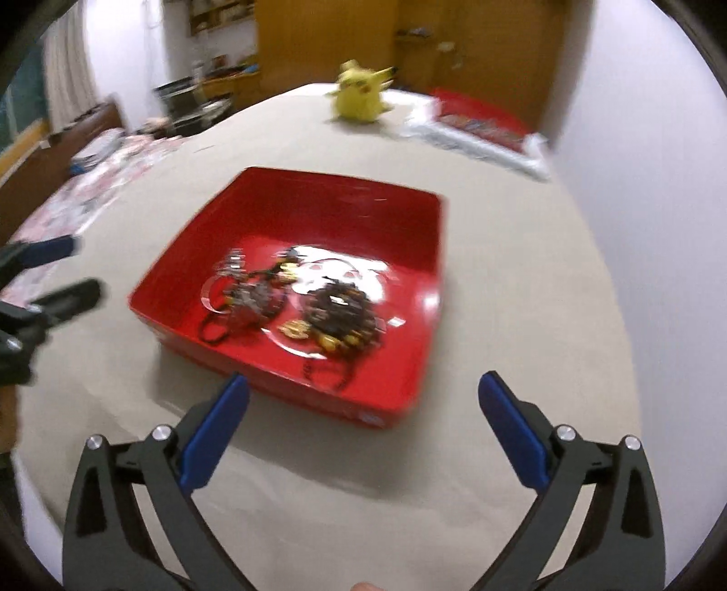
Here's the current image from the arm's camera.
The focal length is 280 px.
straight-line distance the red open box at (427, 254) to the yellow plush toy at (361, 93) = 46.8cm
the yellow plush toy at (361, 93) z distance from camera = 50.9cm
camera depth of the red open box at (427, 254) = 31.0cm
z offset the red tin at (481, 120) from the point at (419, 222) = 21.6cm
